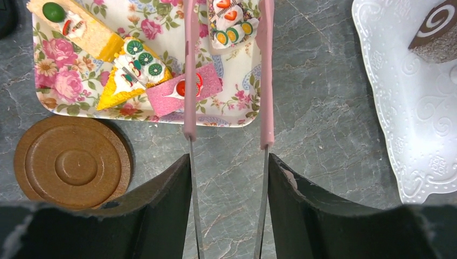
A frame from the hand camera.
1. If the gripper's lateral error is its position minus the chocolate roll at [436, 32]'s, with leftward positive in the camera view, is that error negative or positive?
positive
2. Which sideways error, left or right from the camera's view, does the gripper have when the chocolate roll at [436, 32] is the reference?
left
